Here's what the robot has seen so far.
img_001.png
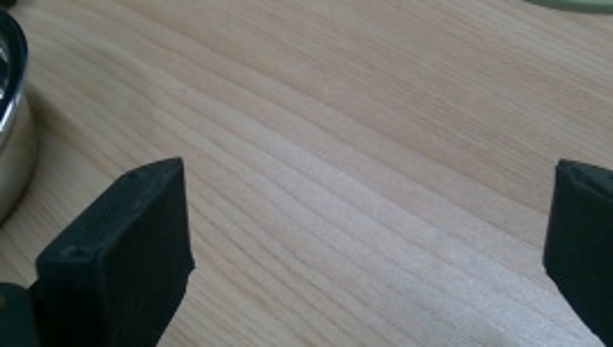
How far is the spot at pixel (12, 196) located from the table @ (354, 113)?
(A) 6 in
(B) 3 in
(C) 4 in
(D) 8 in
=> A
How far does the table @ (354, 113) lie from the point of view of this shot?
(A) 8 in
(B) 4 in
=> A
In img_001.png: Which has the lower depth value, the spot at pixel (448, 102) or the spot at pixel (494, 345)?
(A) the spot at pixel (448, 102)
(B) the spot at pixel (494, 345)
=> B
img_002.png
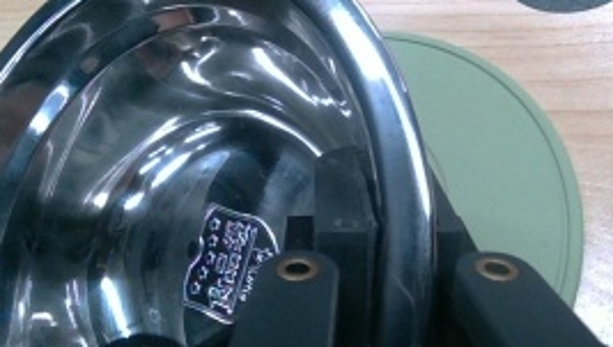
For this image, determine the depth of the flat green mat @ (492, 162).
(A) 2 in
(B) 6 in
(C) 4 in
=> B
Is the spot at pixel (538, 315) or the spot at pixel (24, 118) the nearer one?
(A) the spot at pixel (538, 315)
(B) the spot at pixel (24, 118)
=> A
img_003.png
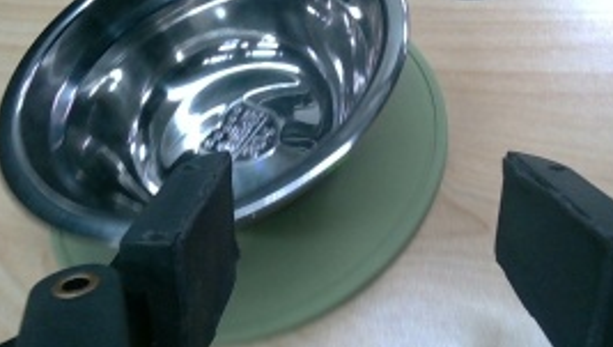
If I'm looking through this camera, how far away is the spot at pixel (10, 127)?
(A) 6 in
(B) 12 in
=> A
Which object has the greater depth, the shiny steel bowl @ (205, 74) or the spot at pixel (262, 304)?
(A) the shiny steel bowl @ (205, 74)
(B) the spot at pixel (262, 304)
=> A
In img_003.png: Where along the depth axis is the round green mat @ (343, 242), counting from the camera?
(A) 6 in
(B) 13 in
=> A
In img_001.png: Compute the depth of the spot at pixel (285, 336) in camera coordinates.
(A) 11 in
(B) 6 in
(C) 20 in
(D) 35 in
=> B
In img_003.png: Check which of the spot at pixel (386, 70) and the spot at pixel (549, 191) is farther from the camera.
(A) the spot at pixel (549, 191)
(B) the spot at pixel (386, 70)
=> B
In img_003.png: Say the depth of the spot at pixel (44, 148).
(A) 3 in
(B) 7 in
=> B
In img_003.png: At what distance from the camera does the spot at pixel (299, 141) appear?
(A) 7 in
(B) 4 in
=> A
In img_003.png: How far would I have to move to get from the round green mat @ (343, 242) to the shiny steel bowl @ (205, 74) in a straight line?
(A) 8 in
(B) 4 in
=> B
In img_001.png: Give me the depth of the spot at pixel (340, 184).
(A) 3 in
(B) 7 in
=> B
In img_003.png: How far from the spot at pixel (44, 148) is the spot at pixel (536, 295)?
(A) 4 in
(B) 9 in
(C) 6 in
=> C
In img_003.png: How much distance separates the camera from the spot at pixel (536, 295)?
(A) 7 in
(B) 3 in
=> B
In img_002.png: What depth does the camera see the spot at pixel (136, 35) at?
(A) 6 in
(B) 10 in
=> A
